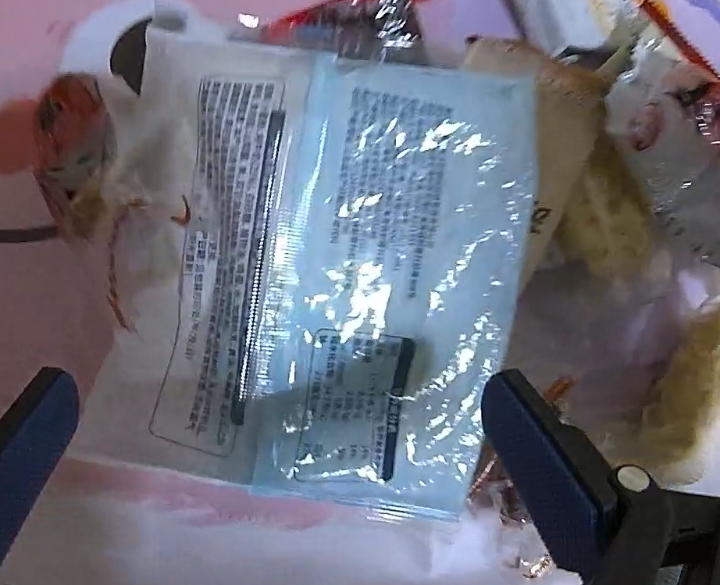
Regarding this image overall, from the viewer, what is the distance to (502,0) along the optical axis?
0.674 ft

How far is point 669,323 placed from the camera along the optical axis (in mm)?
218

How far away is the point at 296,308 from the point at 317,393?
2.5 cm

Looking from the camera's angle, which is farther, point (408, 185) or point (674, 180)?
point (674, 180)

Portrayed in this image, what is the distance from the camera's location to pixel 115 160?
0.11 m

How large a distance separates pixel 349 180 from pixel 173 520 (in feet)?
0.47

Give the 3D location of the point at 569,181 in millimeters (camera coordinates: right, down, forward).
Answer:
(78, -38, 161)

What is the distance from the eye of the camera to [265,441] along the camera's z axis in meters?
0.13

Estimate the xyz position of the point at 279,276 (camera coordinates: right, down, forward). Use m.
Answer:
(-0.021, -0.004, 0.126)

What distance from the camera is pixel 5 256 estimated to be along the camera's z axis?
0.496ft

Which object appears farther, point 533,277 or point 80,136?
point 533,277

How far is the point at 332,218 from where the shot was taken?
0.417 ft

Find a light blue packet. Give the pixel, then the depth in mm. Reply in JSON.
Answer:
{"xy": [396, 256], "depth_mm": 133}

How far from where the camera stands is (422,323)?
0.14 metres

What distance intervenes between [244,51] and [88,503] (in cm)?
17.5

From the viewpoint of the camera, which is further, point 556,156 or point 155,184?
point 556,156

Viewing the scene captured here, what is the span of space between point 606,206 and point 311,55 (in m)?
0.13

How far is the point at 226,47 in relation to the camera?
0.12m

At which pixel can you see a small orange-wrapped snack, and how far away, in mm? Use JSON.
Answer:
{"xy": [76, 147], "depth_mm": 110}
